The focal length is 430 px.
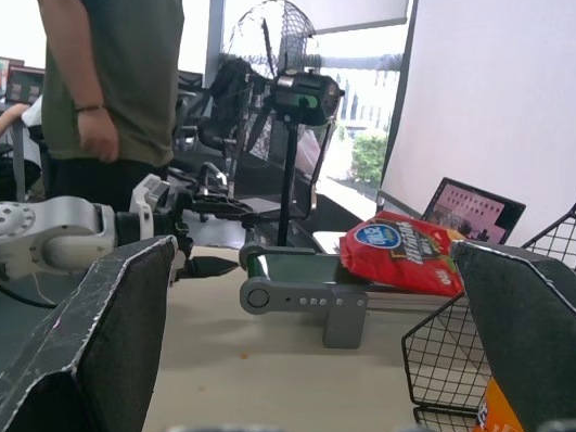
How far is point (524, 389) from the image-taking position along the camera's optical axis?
78 millimetres

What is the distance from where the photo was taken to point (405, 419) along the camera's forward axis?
380 mm

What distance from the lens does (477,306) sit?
95mm

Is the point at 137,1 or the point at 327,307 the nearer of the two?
the point at 327,307

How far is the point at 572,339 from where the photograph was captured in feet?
0.22

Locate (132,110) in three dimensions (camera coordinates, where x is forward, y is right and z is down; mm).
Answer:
(932, -339, -232)

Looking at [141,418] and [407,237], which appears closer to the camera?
[141,418]

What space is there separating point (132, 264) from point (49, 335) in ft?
0.06

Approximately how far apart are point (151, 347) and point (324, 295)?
380 millimetres

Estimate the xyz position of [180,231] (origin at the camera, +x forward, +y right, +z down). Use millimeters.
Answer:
(458, -114, 17)

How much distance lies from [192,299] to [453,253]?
1.493 ft

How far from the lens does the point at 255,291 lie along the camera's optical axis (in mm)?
437

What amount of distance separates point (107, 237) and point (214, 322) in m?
0.17

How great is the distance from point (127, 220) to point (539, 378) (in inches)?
14.89

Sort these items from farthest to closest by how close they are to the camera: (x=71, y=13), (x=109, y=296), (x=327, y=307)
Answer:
(x=71, y=13) > (x=327, y=307) > (x=109, y=296)

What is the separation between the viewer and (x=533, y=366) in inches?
2.98

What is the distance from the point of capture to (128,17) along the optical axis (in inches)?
35.31

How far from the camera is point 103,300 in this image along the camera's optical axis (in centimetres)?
6.8

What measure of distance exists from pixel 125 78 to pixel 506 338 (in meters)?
0.97

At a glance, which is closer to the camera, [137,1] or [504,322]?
[504,322]

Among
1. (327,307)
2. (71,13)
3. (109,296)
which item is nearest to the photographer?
(109,296)

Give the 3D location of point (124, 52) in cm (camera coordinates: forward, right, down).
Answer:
(90.2, -34.9, -34.9)

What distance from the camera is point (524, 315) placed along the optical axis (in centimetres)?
7.8
